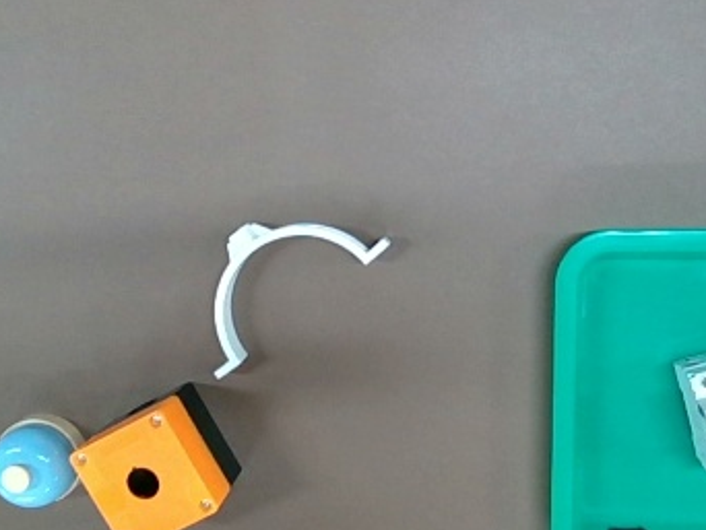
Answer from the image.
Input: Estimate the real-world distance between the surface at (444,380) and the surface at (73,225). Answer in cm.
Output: About 28.4 centimetres.
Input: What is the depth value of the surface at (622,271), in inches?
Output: About 20.9 inches.
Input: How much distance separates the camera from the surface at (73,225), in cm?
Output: About 58.2 centimetres.
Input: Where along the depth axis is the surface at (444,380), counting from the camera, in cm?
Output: About 56.4 centimetres.
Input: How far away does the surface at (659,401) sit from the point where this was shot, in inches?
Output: About 21.4 inches.
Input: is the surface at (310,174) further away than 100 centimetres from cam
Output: Nope.
